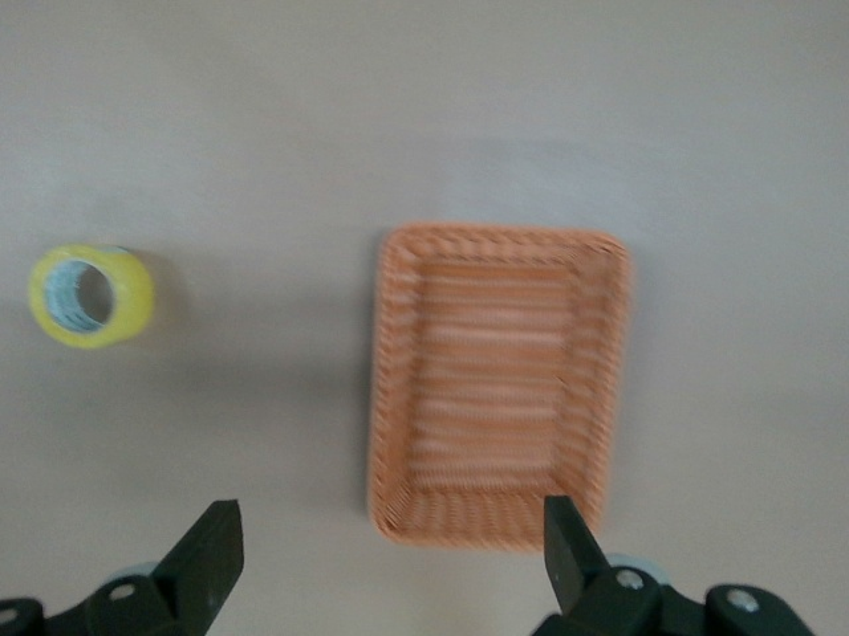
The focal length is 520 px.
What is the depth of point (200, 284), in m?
0.576
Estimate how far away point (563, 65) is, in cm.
52.8
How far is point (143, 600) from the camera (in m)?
0.100
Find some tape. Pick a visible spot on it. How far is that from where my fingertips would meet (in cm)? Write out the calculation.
Where the fingertips would meet: pixel (393, 506), depth ≈ 16.4 cm
Tape: pixel (66, 314), depth ≈ 55.7 cm
Forward = object depth − fingertip depth = 55.7 − 16.4 = 39.3 cm
Right of the fingertips ≈ -38.5 cm
Down from the fingertips ≈ -6.6 cm
Straight-line distance = √(forward² + right² + down²) = √(39.3² + (-38.5)² + (-6.6)²) = 55.4 cm
